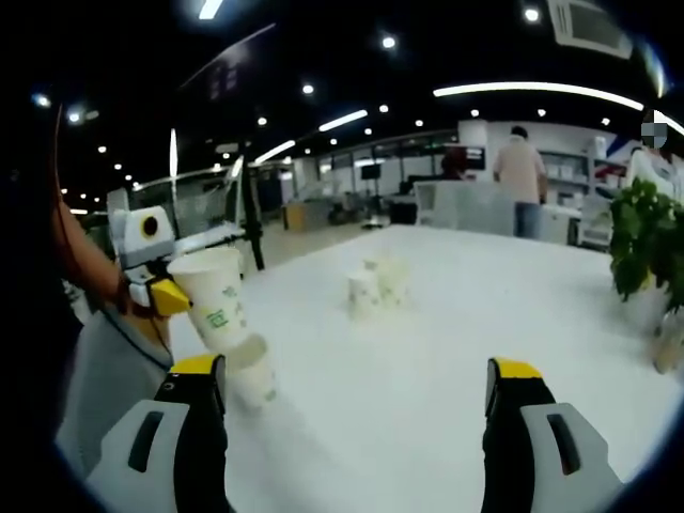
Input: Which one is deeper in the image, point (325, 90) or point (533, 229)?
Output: point (325, 90)
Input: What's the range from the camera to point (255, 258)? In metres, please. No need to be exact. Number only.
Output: 0.86
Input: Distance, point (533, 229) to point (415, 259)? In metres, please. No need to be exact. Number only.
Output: 1.88
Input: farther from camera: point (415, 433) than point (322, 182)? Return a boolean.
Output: false
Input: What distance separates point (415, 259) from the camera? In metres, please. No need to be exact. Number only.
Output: 0.71
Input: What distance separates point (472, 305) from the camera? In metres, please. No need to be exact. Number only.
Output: 0.41
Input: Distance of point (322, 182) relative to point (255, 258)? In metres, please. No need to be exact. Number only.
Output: 5.18
